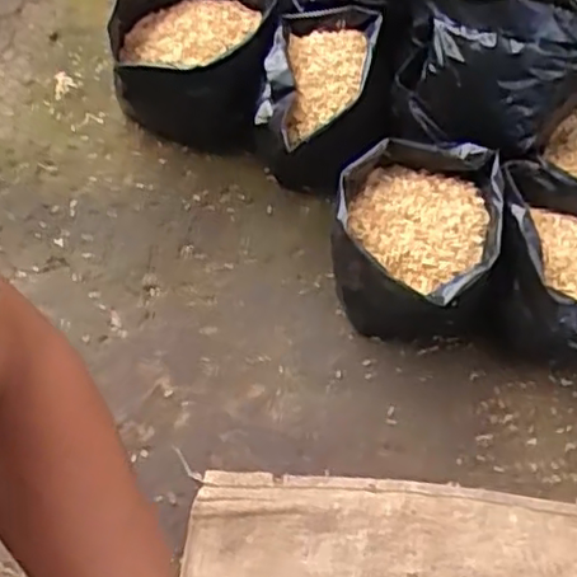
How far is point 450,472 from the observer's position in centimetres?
67.5

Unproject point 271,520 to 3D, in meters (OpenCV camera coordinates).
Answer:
(-0.014, 0.184, 0.639)

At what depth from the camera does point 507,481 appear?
26.51 inches

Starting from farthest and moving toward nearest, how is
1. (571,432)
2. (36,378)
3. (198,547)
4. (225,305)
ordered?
(225,305) > (571,432) > (198,547) > (36,378)

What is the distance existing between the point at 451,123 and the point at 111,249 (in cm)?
35.3

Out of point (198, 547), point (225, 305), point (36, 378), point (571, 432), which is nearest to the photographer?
point (36, 378)

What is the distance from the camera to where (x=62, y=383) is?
390 millimetres

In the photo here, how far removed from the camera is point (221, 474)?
668 millimetres

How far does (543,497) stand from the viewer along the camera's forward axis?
0.666m

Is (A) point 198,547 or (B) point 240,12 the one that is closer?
(A) point 198,547

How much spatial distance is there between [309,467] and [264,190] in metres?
0.310

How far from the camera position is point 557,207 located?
2.337 feet

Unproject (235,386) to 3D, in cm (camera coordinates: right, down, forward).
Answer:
(-4.8, 8.9, 73.1)

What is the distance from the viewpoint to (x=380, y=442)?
695 mm

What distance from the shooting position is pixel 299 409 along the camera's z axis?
0.717 meters

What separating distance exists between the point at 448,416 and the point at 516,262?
14.6 cm

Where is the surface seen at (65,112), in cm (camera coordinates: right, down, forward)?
(-24.3, -19.2, 89.0)

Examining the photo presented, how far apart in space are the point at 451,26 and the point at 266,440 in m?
0.405

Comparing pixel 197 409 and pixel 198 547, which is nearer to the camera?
pixel 198 547

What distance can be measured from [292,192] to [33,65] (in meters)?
0.333

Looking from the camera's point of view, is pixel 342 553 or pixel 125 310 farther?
pixel 125 310

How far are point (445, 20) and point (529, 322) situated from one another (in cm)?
28.3

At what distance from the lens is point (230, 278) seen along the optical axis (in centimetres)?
79.7
